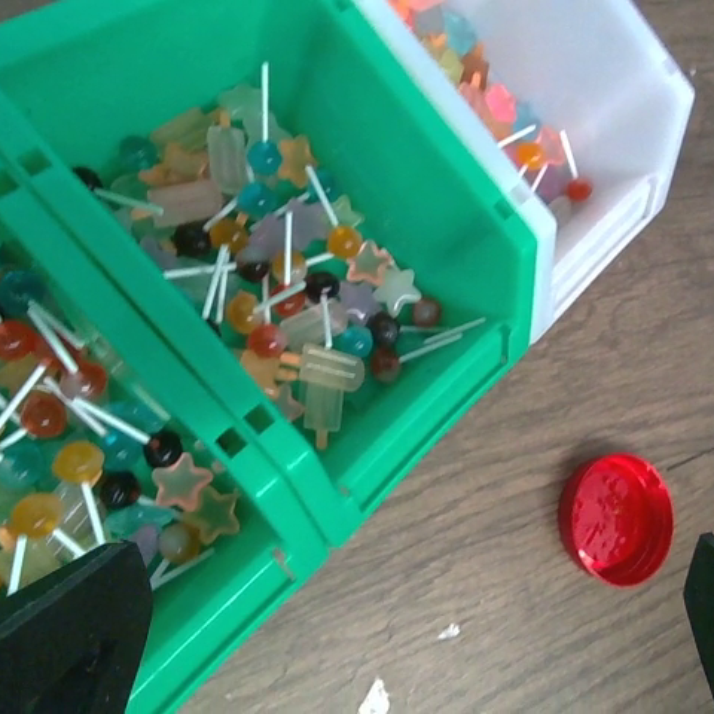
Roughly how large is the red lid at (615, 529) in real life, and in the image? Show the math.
Actual size ~ 6.4 cm
Edge pixels: (615, 454), (615, 585)
Size in the image = 585 - 454 = 131 px
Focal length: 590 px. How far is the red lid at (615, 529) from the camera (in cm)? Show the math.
Depth = focal length * actual size / size in the image = 590 * 6.4 / 131 = 28.8 cm
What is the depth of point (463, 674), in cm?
25.8
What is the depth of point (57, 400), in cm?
20.2
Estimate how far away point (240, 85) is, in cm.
24.7
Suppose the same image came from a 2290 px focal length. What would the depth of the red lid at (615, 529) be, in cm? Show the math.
Depth = focal length * actual size / size in the image = 2290 * 6.4 / 131 = 111.9 cm
